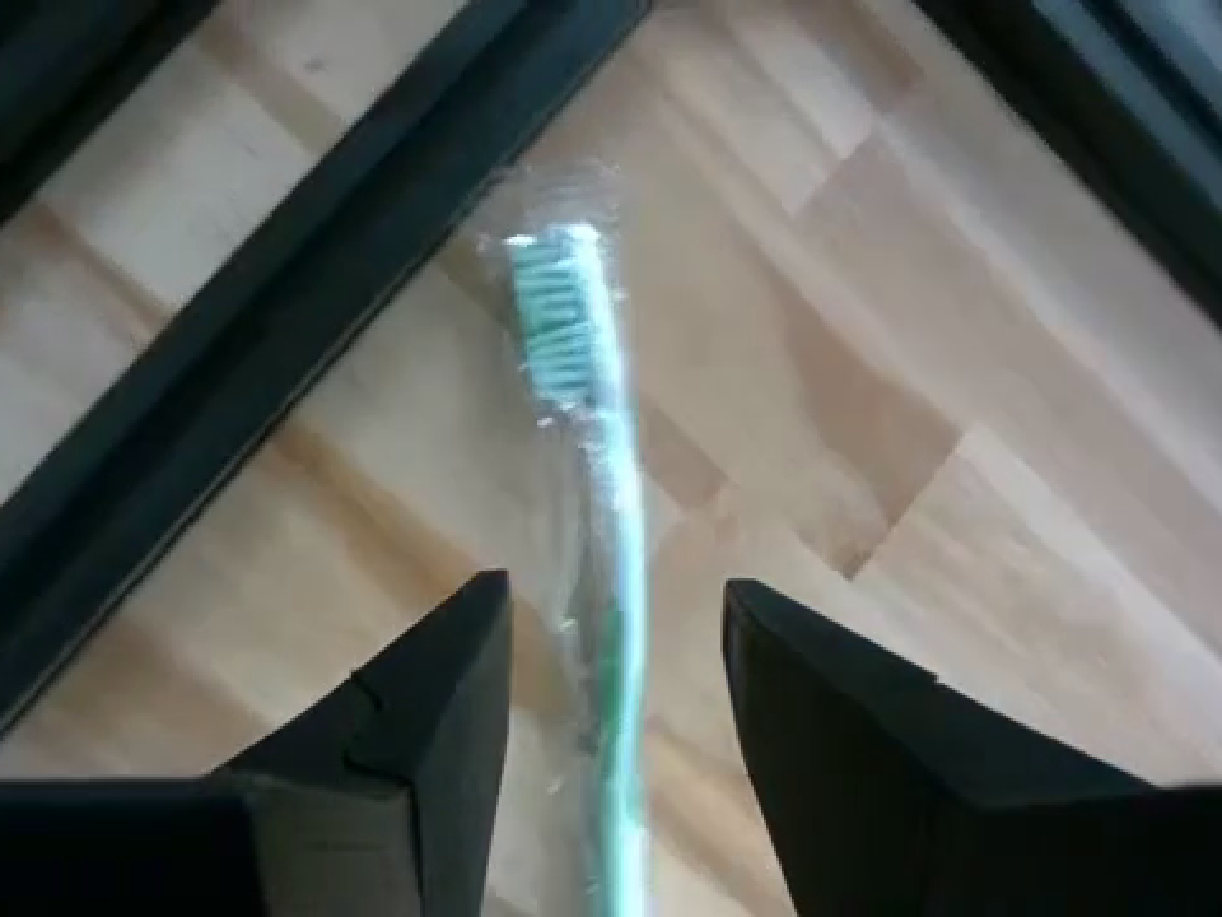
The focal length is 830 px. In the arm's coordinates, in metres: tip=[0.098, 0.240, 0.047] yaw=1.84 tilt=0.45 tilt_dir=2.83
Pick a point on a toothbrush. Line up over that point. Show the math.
Toothbrush: pixel (563, 278)
Spot straight below the gripper: (539, 578)
Error right in the image: about 0.002 m
Error up in the image: about 0.052 m
Image right, in the arm's axes = (cos(yaw), sin(yaw)) = (cos(1.84), sin(1.84)) = (-0.266, 0.964)
Image up, in the arm's axes = (-sin(yaw), cos(yaw)) = (-0.964, -0.266)
Move = error right * image right + error up * image up = 0.002 * (-0.266, 0.964) + 0.052 * (-0.964, -0.266) = (-0.051, -0.012) m
Target = tip + move = (0.098, 0.240) + (-0.051, -0.012) = (0.047, 0.228) m
Distance to move = sqrt((-0.051)^2 + (-0.012)^2) = 0.052 m
Already lined up (within 0.02 m)? 0.052 >= 0.02, so no
